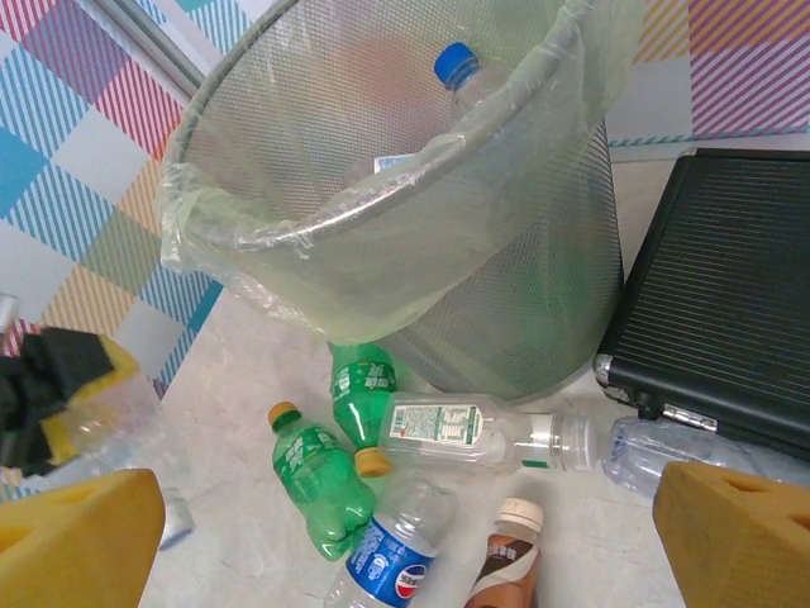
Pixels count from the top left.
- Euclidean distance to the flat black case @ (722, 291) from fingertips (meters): 0.317
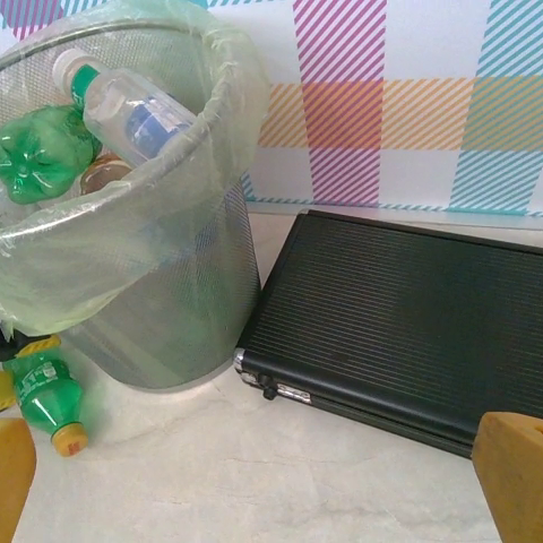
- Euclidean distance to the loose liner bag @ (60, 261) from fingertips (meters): 0.210
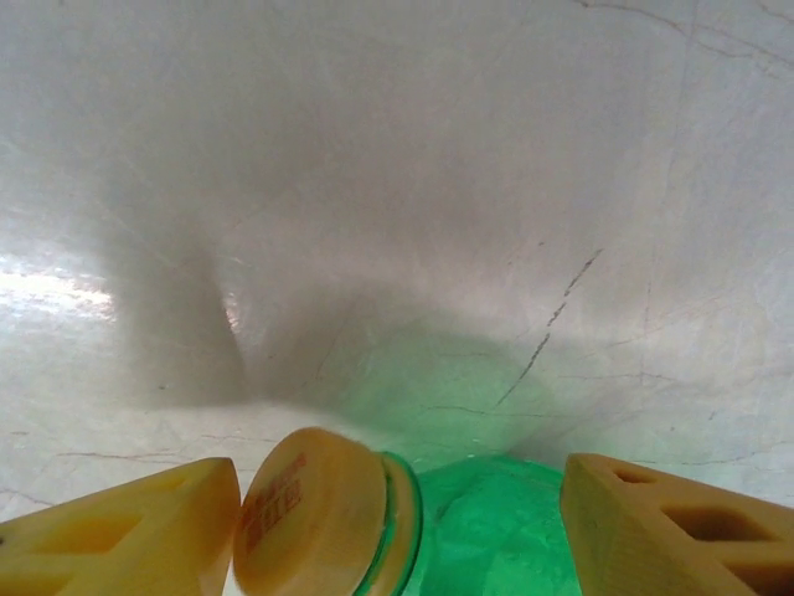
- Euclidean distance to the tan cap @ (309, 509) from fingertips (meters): 0.022
